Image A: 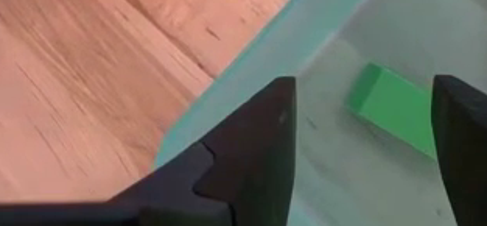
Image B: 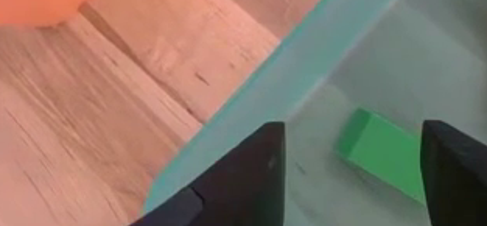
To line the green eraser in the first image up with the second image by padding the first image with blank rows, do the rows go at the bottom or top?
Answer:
Top
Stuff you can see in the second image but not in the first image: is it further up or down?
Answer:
Up
